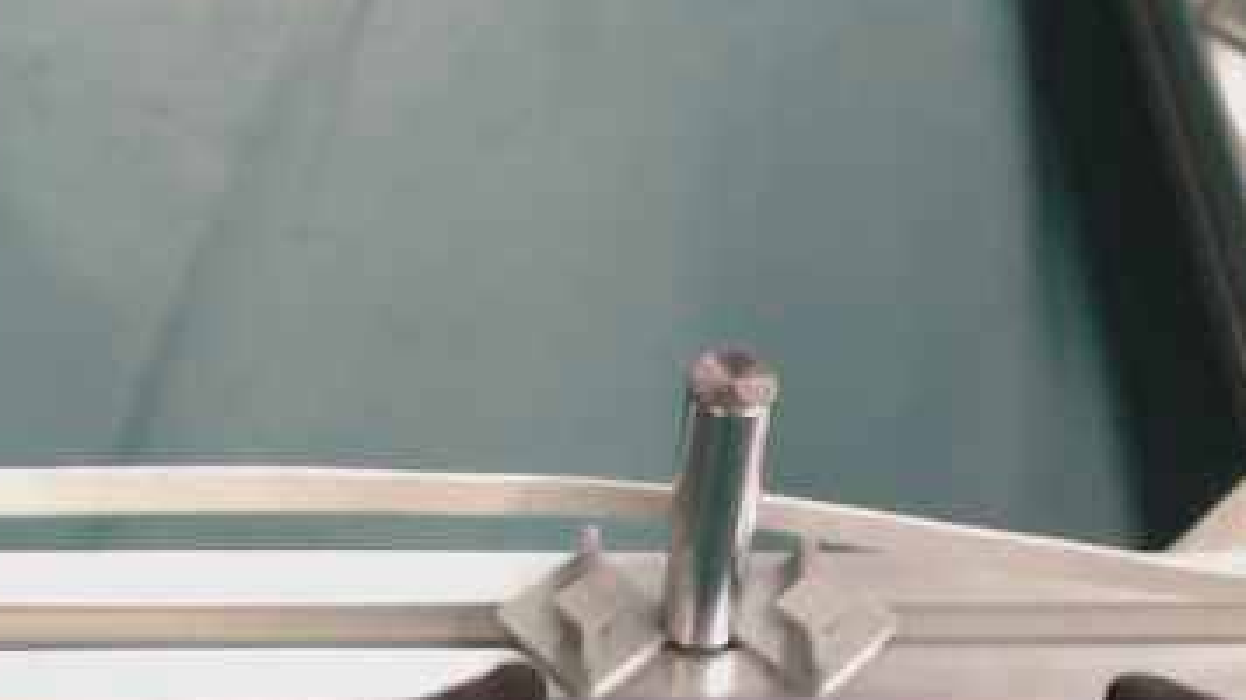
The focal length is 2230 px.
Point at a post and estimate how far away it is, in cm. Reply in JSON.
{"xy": [733, 393], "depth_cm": 29.0}
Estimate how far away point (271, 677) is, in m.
0.322
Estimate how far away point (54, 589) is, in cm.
32.4
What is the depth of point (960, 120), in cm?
46.3
